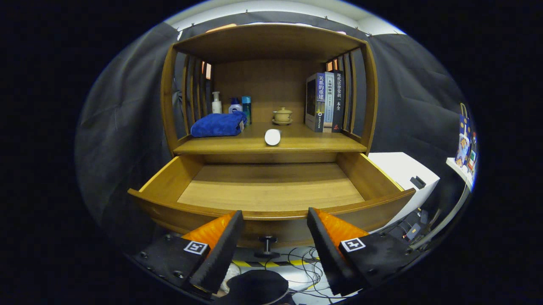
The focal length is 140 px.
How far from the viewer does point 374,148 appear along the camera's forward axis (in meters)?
1.119

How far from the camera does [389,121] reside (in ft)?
3.137

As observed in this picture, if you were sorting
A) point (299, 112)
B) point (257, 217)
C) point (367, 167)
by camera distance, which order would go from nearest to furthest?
point (257, 217) → point (367, 167) → point (299, 112)

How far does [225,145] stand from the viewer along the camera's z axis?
1.214ft

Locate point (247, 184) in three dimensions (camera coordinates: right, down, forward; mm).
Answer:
(-87, 93, 422)

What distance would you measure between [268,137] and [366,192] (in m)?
0.327

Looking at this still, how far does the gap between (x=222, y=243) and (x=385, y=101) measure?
4.909ft

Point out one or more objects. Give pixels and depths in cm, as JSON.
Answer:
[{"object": "white cylinder", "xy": [272, 137], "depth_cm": 34.6}, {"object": "drawer", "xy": [271, 190], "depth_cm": 39.3}, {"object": "countertop", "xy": [305, 142], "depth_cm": 39.6}, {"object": "folded blue towel", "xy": [218, 125], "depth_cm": 43.1}, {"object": "lidded cup", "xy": [282, 115], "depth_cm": 58.0}]

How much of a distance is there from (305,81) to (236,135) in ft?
1.547

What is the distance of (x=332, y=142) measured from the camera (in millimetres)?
393

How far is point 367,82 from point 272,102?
18.25 inches

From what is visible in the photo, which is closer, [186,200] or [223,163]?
[186,200]

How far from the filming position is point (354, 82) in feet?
1.145

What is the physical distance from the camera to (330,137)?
1.473ft

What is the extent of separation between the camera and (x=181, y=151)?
347 millimetres

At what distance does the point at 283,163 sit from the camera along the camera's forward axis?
539 mm

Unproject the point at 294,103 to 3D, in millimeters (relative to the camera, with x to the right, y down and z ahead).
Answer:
(95, -316, 646)

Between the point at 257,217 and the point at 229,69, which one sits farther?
the point at 229,69
